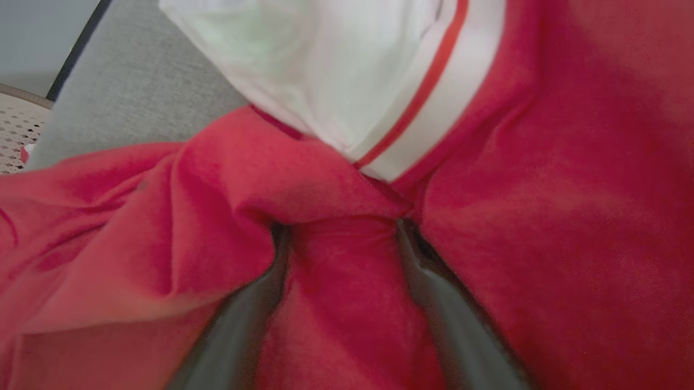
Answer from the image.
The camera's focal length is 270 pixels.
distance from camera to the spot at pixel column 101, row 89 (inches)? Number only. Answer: 4.7
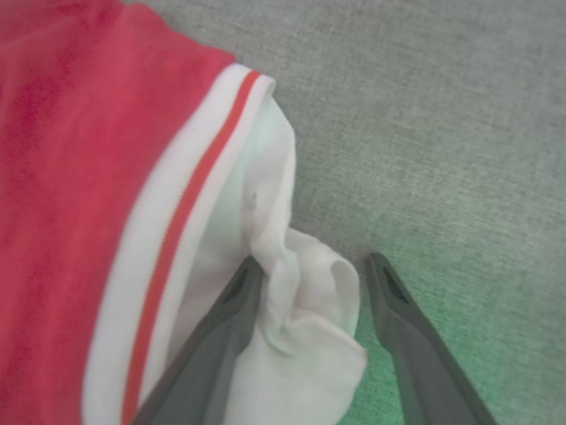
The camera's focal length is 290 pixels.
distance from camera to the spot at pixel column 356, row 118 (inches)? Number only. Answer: 3.9
